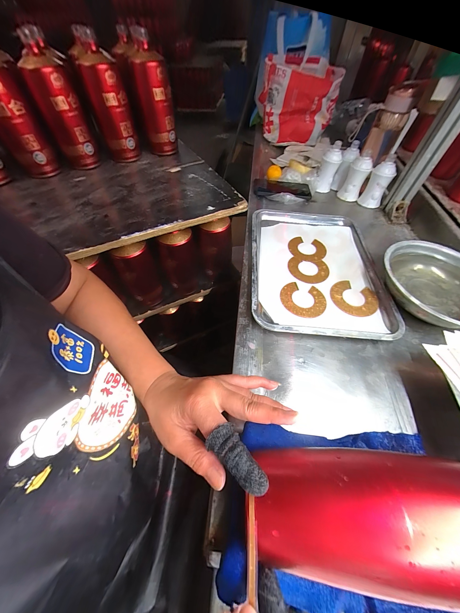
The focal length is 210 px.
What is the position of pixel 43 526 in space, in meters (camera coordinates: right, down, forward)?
(-0.128, 0.151, 0.147)

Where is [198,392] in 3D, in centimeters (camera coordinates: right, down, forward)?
(-3.1, 8.5, 21.0)

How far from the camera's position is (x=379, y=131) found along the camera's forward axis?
573 mm

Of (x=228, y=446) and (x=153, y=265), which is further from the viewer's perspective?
(x=153, y=265)

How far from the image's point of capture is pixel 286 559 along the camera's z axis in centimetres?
15.4

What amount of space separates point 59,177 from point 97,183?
4.18 inches

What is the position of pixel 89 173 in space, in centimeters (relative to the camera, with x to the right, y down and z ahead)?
(-34.3, -32.5, 52.4)

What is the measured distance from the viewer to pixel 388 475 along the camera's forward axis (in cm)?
16.7

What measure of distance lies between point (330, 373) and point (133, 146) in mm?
678

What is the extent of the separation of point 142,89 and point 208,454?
74.6cm

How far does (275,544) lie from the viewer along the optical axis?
157 mm

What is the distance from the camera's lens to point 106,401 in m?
0.203

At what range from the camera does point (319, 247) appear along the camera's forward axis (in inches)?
19.29

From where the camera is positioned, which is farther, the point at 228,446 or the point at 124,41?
the point at 124,41

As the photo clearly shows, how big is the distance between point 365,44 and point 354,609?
1.779m

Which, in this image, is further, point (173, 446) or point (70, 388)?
point (173, 446)

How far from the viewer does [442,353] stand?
288 mm

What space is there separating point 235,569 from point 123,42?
1092 mm

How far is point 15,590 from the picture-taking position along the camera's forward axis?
124 mm

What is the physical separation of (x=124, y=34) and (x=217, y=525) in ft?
3.477

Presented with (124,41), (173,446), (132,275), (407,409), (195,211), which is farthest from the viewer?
(124,41)

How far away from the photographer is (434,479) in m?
0.161

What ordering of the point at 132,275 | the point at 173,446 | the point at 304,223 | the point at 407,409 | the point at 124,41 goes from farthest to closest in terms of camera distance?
the point at 124,41, the point at 304,223, the point at 132,275, the point at 407,409, the point at 173,446
